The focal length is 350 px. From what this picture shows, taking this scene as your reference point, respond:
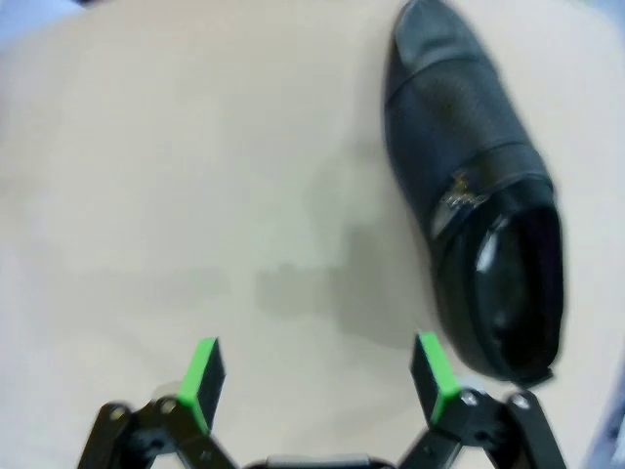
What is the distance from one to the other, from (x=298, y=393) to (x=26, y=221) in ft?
0.99

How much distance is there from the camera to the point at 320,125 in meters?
0.25

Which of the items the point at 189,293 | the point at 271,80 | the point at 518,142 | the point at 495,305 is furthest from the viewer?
the point at 189,293

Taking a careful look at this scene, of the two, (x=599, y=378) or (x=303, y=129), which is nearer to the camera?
(x=303, y=129)

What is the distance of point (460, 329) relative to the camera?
0.21m

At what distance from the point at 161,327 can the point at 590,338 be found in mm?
402

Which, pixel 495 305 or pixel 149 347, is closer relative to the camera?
pixel 495 305

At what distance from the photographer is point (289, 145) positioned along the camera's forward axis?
251 millimetres

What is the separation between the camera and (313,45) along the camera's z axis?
24.2 centimetres

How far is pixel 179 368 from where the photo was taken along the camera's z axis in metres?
0.28

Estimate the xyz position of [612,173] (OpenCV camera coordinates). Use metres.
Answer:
(0.286, -0.065, 0.245)

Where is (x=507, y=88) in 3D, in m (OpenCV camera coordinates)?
(0.160, -0.126, 0.241)

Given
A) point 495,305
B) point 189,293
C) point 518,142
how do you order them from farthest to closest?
point 189,293, point 495,305, point 518,142

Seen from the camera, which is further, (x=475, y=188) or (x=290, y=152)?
(x=290, y=152)

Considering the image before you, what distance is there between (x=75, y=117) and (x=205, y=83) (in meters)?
0.13

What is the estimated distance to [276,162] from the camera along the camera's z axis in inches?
9.95

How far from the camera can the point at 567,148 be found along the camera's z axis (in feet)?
0.80

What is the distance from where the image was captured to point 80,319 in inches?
10.70

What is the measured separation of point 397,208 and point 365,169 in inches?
1.46

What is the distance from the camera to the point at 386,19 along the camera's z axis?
0.779 feet

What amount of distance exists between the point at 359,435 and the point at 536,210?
0.23 metres

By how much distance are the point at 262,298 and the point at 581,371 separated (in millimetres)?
326

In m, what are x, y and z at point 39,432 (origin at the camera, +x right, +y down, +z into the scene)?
(-0.336, 0.234, 0.293)
